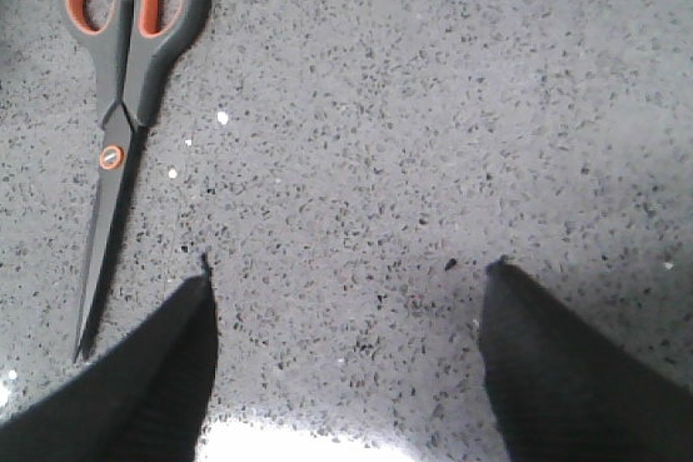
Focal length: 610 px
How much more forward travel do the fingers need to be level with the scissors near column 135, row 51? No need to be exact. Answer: 18 cm
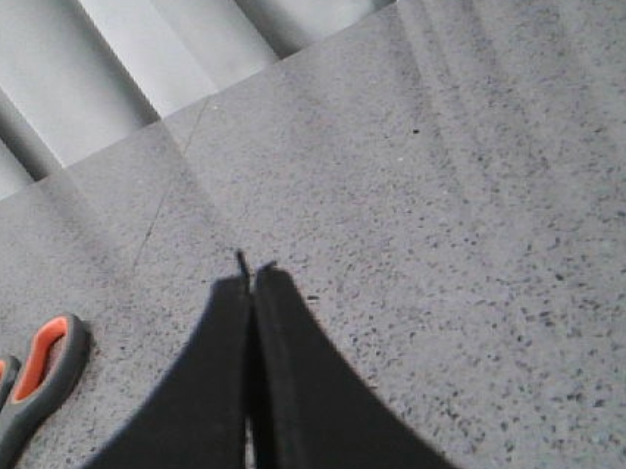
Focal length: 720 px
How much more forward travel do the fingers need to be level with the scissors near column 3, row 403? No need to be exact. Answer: 19 cm
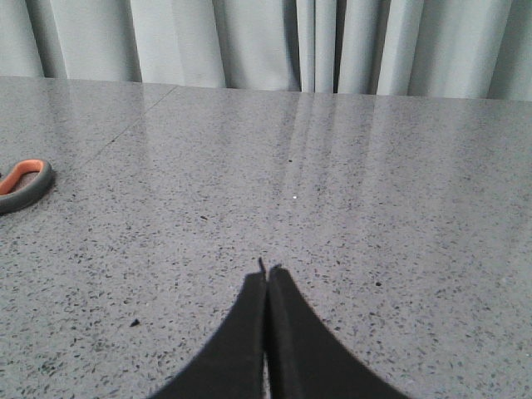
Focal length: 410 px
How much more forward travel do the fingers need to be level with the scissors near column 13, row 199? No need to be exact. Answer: 17 cm
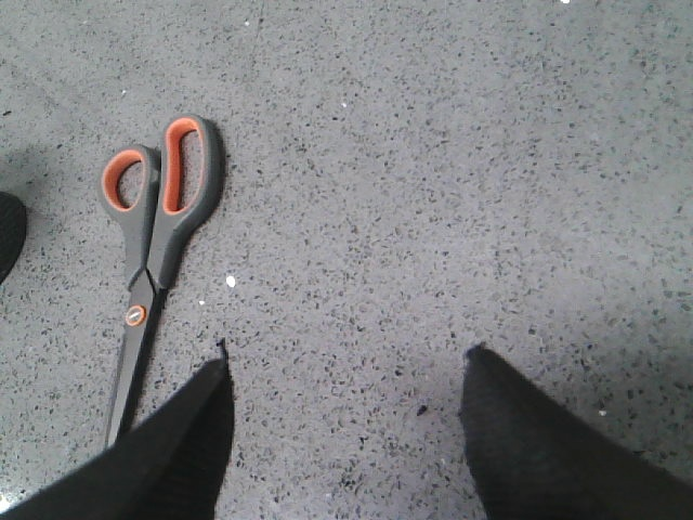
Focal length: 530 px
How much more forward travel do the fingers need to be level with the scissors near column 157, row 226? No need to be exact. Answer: 17 cm
